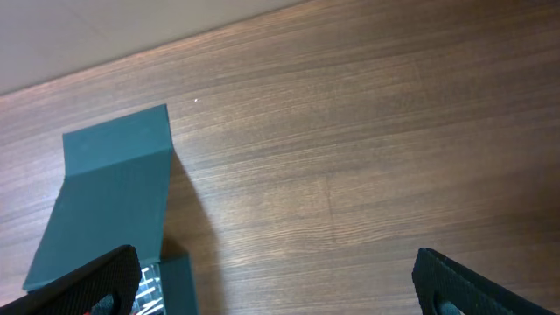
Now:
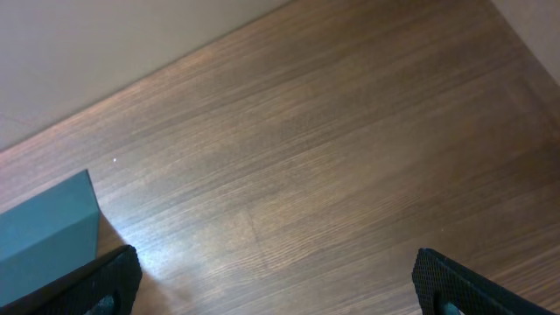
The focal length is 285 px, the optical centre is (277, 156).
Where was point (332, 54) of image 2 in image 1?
[449, 36]
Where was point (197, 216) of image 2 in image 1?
[272, 175]
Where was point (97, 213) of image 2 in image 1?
[170, 149]
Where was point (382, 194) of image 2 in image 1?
[475, 196]
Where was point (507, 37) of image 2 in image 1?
out of view
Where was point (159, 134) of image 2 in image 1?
[246, 83]
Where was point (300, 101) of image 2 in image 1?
[404, 80]
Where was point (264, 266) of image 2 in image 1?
[333, 239]
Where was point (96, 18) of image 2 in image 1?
out of view
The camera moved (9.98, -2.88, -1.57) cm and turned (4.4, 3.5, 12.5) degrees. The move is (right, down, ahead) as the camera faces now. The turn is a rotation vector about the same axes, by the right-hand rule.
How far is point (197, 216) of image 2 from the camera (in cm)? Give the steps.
Match in image 1: (272, 175)
Lens distortion: small
Without the rotation = (272, 175) rotated by (-4.4, -3.5, -12.5) degrees = (261, 200)
Shift in x = 261 - 197 = 64 px
Pixels from centre = 261 - 277 = -16 px
Depth = (focal length * move right - pixels from centre * move ahead) / shift = (285 * 9.98 - (-16) * (-1.57)) / 64 = (2844.3 - 25.12) / 64 = 2819.18 / 64 = 44.0 cm
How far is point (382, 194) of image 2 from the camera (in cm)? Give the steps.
Match in image 1: (475, 196)
Lens distortion: small
Without the rotation = (475, 196) rotated by (-4.4, -3.5, -12.5) degrees = (458, 176)
Shift in x = 458 - 382 = 76 px
Pixels from centre = 458 - 277 = 181 px
Depth = (focal length * move right - pixels from centre * move ahead) / shift = (285 * 9.98 - 181 * (-1.57)) / 76 = (2844.3 - (-284.17)) / 76 = 3128.47 / 76 = 41.2 cm
